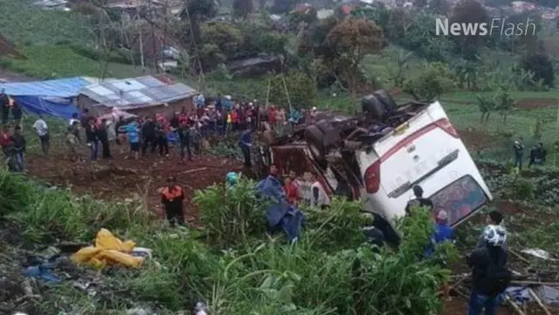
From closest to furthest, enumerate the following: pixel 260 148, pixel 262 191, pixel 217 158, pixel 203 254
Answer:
1. pixel 203 254
2. pixel 262 191
3. pixel 260 148
4. pixel 217 158

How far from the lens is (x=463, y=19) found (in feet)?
198

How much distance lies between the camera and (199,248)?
779 centimetres

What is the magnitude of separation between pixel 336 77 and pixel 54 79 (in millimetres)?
16535

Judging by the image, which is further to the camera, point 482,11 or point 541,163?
point 482,11

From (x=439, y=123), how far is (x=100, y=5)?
2055 cm

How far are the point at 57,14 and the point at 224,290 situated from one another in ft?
158

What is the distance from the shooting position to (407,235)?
792 cm

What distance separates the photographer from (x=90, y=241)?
9.59 m

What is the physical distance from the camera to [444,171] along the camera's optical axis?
40.9 feet

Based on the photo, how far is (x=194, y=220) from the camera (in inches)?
489

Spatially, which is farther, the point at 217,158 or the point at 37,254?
the point at 217,158

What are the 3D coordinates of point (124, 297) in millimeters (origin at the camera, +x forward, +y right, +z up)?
(7301, -1359, -1221)

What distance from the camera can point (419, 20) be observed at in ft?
202

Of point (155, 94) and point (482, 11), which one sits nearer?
point (155, 94)

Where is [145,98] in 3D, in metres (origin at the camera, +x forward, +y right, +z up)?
(26.23, -4.22, 1.86)

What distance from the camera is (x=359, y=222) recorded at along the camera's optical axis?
9211mm

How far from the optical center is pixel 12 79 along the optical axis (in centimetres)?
3231

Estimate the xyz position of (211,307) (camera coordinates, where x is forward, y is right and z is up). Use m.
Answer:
(7.08, -0.58, -1.27)

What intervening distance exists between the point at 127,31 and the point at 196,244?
39.6 meters

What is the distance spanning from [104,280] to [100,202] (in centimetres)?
347

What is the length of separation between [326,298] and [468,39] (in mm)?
53808

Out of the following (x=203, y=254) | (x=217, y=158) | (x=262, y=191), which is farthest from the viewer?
(x=217, y=158)
